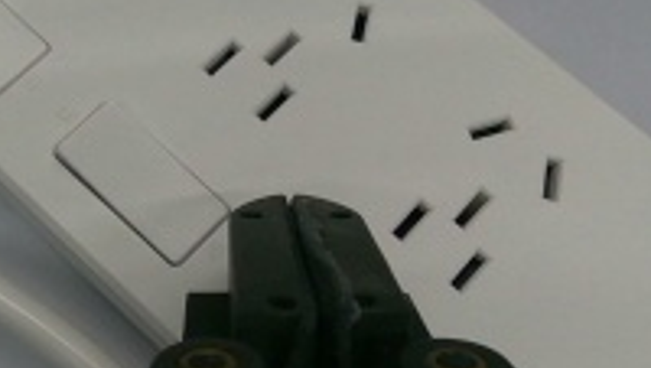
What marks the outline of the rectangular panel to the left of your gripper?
A thin dark line with rounded corners marks its outline.
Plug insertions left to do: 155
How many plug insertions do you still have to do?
I still have 155 plug insertions to do.
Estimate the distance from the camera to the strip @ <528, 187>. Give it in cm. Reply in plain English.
Relative to the camera, the strip @ <528, 187> sits at a depth of 12.7 centimetres.
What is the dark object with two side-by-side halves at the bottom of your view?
It is my own gripper, with its two fingers close together.
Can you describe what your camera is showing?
My dark gripper is over a white power strip that has groups of dark socket slots and rectangular panels on its surface.
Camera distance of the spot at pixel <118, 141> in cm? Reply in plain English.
In camera coordinates, the spot at pixel <118, 141> has a depth of 11.8 centimetres.
